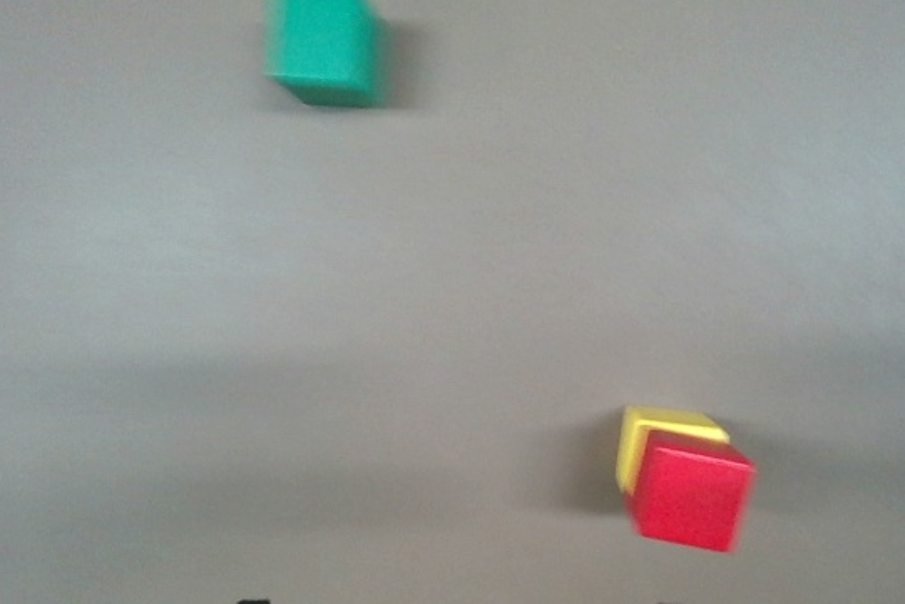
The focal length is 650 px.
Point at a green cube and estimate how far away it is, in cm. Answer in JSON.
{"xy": [323, 49], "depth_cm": 35.1}
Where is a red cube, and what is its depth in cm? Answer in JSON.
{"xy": [695, 482], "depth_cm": 32.0}
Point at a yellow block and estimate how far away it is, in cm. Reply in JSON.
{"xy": [639, 420], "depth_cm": 37.6}
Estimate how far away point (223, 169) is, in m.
0.414
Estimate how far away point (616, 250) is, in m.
0.405
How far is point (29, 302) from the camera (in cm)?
43.8
